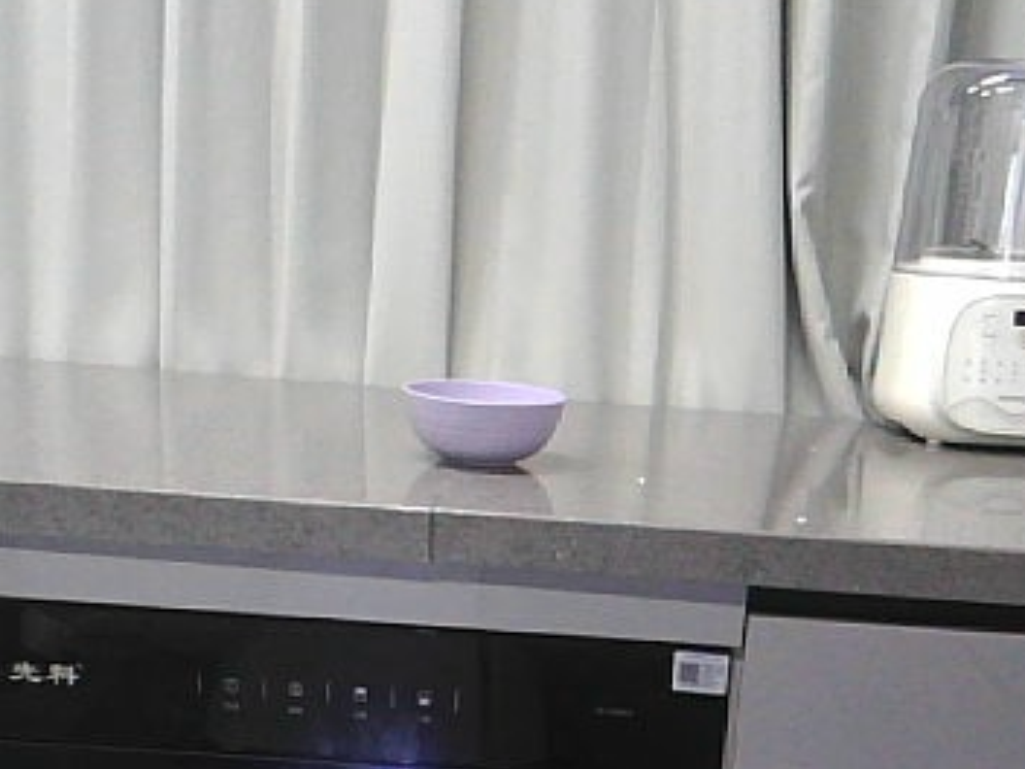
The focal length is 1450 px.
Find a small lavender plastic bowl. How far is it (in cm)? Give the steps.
Pixel: (476, 420)
Edges: (414, 423), (557, 423)
Size in pixels = 557 − 414 = 143 px
Physical size ≈ 11.4 cm
Distance = focal length × physical size ÷ size in pixels = 1450 × 11.4 ÷ 143 = 115.6 cm
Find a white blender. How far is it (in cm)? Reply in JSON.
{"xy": [994, 324], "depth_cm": 139.1}
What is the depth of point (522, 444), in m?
1.158
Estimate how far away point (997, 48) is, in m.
1.577
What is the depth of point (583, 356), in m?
1.633
